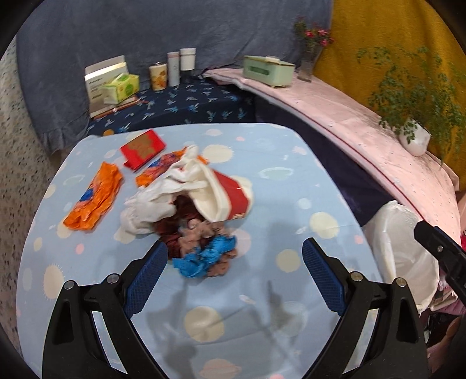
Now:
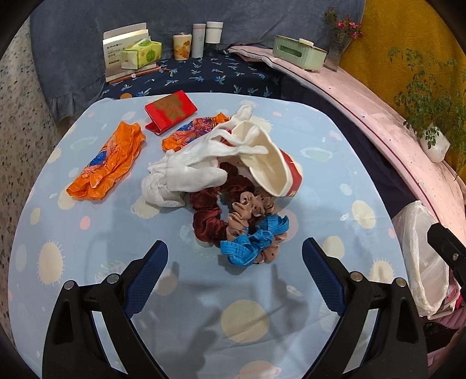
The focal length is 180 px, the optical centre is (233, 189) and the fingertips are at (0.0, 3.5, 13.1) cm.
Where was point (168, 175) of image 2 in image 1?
[138, 209]
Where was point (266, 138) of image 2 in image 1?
[204, 174]
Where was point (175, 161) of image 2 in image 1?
[141, 198]
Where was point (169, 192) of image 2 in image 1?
[139, 222]
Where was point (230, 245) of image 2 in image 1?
[179, 261]
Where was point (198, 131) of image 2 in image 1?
[166, 166]
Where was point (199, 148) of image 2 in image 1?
[158, 186]
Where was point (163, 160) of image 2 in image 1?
[135, 195]
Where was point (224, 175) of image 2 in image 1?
[172, 208]
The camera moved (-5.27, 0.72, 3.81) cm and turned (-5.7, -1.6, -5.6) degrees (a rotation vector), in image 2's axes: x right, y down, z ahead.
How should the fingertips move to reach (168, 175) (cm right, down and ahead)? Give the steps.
In image 1: (138, 209)
Lens distortion: too large to triangulate
Estimated depth ~ 17.3 cm
Right of the camera ~ -6.6 cm
Down from the camera ~ -1.4 cm
Offset = (right, down, depth) - fingertips = (-6.6, -1.4, 17.3) - (0.0, 3.5, 13.1) = (-6.6, -4.9, 4.2) cm
Would the fingertips close on that exact spot? no
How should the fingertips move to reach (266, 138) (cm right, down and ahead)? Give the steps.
In image 1: (204, 174)
Lens distortion: small
With the camera's turn undone = (204, 174) rotated by (5.7, 1.6, 5.6) degrees = (211, 153)
Parallax in x = 211 - 266 = -55 px
Pixels from centre = 211 - 233 = -22 px
Depth = (focal length * move right - pixels from centre * move ahead) / parallax = (180 * (-5.27) - (-22) * 3.81) / (-55) = (-948.6 - (-83.82)) / (-55) = -864.78 / (-55) = 15.7 cm
Right of the camera ~ 3.0 cm
Down from the camera ~ -4.6 cm
Offset = (right, down, depth) - fingertips = (3.0, -4.6, 15.7) - (0.0, 3.5, 13.1) = (3.0, -8.1, 2.6) cm
Would the fingertips close on that exact spot? no
